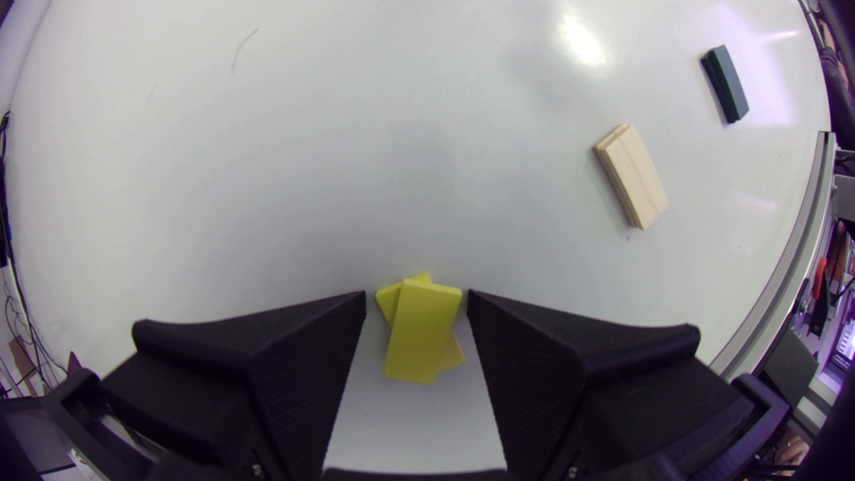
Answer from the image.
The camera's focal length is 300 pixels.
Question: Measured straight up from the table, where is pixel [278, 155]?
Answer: 0.0 cm

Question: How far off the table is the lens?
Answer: 10.8 cm

